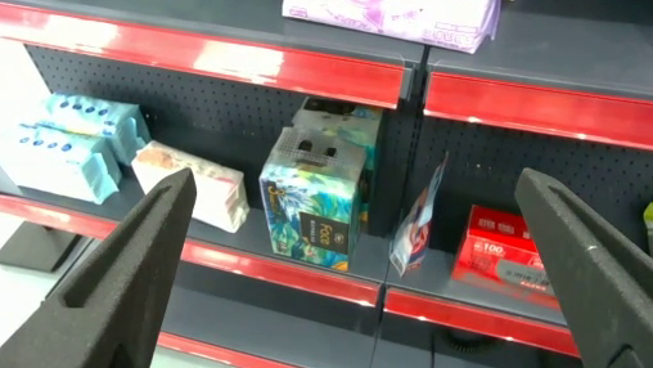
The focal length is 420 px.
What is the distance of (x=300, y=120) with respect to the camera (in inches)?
25.44

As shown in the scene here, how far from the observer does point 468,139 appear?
751mm

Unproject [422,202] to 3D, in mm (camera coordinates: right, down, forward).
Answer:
(137, 28, 605)

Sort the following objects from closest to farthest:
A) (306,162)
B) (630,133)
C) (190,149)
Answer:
(630,133) < (306,162) < (190,149)

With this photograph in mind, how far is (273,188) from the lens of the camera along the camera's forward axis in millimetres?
572

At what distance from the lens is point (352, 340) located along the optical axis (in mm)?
998

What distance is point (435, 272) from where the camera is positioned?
2.219 feet

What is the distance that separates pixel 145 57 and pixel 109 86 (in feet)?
1.716

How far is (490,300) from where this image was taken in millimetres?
634

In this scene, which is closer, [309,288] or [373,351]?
[309,288]

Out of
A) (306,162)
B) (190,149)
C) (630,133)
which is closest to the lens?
(630,133)

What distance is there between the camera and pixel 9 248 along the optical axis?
133.5 centimetres

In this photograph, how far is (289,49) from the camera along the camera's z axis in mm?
407

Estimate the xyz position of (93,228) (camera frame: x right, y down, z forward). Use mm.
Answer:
(-430, 82, 765)

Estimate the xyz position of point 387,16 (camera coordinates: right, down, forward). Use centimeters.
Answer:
(5.8, -15.9, 40.4)

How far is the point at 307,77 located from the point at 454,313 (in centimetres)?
43.3

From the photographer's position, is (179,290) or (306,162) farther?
(179,290)

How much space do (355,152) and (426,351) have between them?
1.970ft

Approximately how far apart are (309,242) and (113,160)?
1.415ft

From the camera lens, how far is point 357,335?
3.294ft

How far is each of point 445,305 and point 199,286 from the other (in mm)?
701

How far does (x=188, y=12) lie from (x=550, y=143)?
61.2cm

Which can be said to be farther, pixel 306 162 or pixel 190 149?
pixel 190 149
